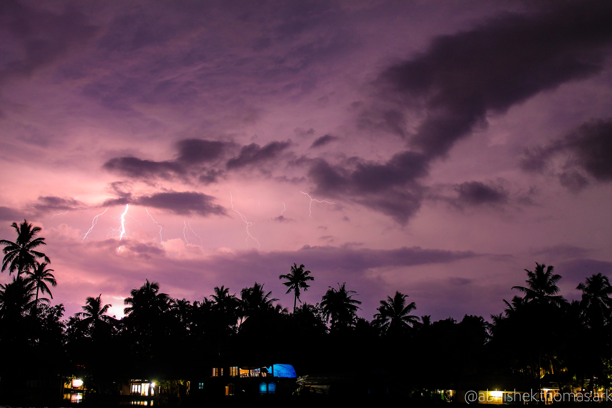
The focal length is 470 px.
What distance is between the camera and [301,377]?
54.9m

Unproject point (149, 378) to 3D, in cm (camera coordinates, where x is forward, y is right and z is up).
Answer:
(5112, -1689, -1874)

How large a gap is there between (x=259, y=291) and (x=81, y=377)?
28593 mm

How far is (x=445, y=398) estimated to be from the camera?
57625 millimetres

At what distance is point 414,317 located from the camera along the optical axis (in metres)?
70.1

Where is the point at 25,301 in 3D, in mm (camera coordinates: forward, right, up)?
(56312, -33249, -11593)

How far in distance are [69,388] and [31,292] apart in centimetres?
1256

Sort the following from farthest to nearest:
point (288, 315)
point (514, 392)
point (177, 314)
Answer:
point (288, 315), point (177, 314), point (514, 392)

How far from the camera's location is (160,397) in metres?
51.9

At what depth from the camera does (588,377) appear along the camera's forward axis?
56375 millimetres

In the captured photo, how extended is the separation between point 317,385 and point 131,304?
25.6 meters

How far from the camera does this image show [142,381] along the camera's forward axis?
5706 cm

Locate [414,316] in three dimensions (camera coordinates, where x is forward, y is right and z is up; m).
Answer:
(70.25, 16.07, -16.63)

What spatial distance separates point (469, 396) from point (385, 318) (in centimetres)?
1776

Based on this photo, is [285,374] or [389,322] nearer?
[285,374]

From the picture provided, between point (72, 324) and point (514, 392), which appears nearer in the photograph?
point (514, 392)

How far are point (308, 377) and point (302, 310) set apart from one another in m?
23.4

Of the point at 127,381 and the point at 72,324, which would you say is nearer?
the point at 127,381

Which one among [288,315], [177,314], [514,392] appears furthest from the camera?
[288,315]

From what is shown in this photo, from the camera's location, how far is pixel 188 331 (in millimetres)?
62219

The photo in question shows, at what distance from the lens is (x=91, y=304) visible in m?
66.6

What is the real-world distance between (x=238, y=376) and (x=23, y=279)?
28.7 metres

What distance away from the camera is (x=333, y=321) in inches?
2916
